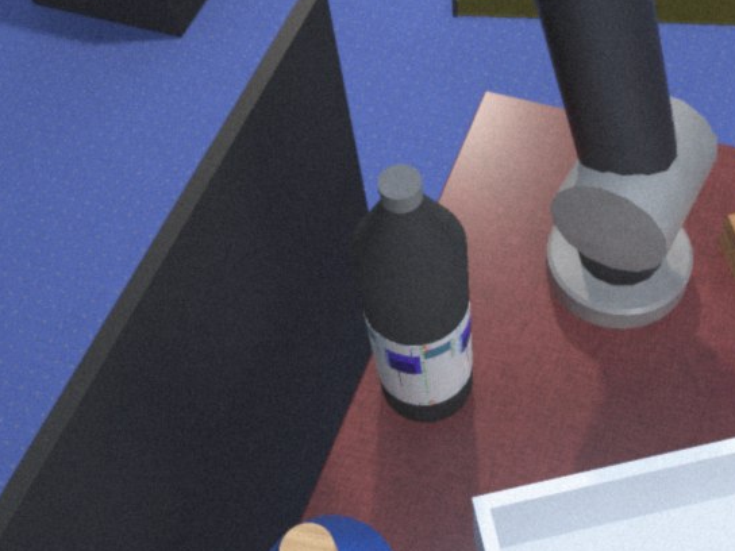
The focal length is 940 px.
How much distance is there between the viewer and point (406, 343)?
740 mm

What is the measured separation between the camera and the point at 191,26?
8.000 feet

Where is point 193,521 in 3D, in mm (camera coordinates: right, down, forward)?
(-202, 288, 1107)

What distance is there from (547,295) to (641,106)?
0.890 feet

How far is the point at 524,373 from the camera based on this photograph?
0.887 m

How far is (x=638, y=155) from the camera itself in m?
0.737

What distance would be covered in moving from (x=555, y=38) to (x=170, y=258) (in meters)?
0.417

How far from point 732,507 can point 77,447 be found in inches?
22.41

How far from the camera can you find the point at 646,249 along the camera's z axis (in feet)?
2.560

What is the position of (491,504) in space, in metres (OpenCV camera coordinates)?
(0.093, 0.173, 0.703)

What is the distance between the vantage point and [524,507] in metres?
0.715

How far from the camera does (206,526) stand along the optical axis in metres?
1.145

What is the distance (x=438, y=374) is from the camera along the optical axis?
79.1 centimetres

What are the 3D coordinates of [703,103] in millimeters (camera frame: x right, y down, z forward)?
(773, -397, 2122)

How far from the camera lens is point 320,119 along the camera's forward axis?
1147 mm
